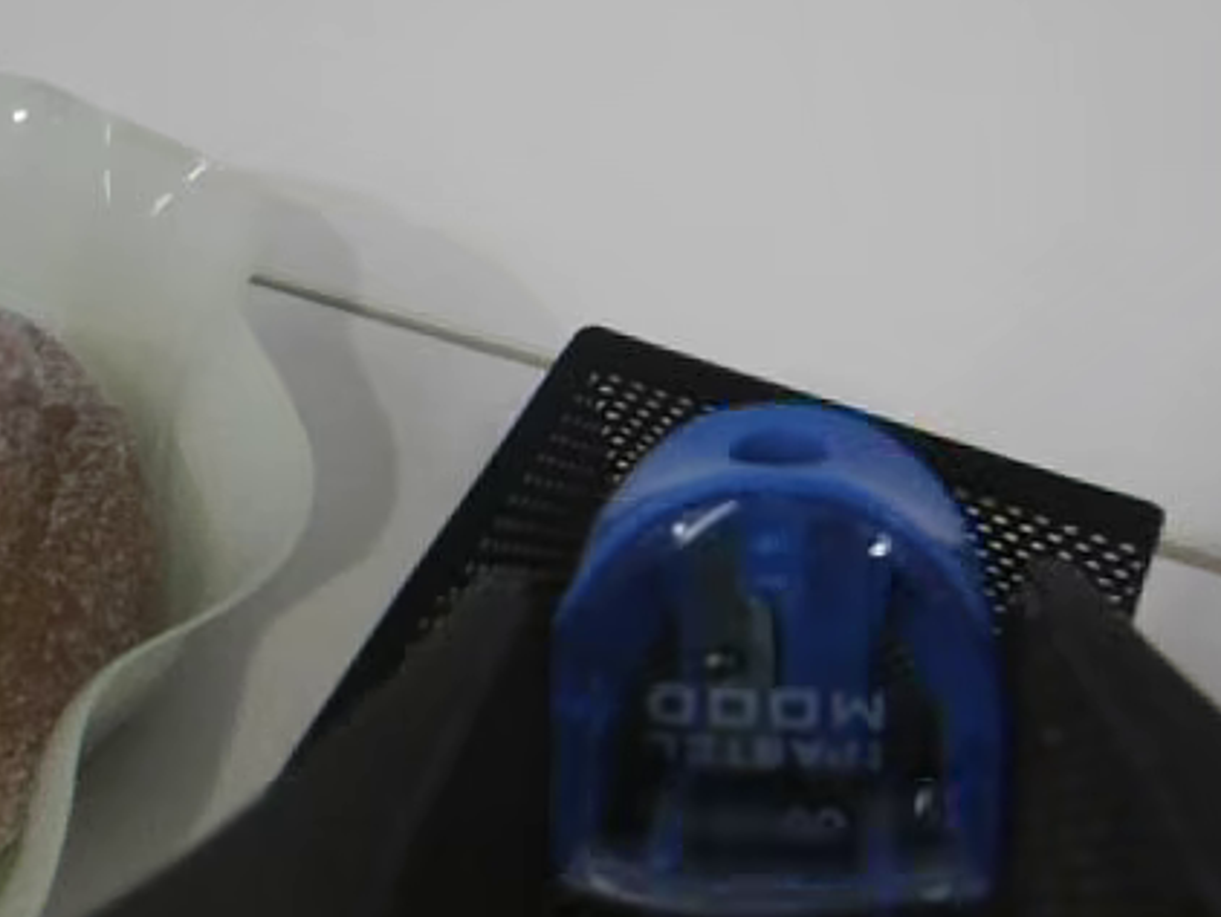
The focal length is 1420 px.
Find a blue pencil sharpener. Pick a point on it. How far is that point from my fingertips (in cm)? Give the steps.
Where the fingertips would meet: pixel (766, 606), depth ≈ 12.1 cm
Blue pencil sharpener: pixel (776, 669), depth ≈ 10.5 cm
Forward = object depth - fingertip depth = 10.5 - 12.1 = -1.6 cm
Right of the fingertips ≈ 0.1 cm
Down from the fingertips ≈ 0.1 cm
Total distance = √(forward² + right² + down²) = √((-1.6)² + 0.1² + 0.1²) = 1.6 cm
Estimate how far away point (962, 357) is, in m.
0.304
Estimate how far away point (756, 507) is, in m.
0.105
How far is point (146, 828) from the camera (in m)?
0.246
